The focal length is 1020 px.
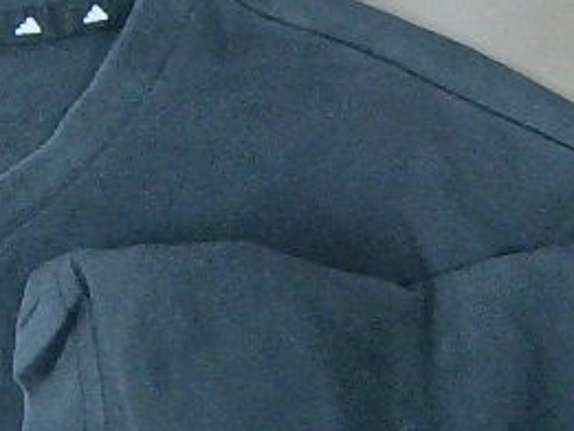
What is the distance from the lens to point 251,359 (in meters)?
0.243

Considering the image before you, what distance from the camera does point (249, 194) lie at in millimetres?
277

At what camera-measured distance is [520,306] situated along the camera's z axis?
0.253 m

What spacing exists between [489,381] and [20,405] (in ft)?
0.394

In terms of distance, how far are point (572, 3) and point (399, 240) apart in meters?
0.095

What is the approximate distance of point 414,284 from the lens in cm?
26.2

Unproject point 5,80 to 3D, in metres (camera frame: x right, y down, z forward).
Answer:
(-0.080, -0.039, 0.298)

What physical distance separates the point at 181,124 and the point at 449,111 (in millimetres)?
74

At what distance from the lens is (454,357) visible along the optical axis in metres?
0.252

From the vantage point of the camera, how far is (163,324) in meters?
0.245

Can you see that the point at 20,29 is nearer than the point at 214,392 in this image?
No

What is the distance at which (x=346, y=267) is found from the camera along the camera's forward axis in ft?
0.878

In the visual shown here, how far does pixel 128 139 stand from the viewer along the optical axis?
11.20 inches

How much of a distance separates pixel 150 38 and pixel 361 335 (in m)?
0.103

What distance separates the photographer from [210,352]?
243mm

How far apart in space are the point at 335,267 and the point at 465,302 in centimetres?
3.5

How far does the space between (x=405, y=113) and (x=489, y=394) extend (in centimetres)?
7.9

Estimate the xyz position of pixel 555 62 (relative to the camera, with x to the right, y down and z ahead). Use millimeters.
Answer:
(78, -44, 288)

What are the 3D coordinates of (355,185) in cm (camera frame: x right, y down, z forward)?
(1.8, -0.8, 27.2)
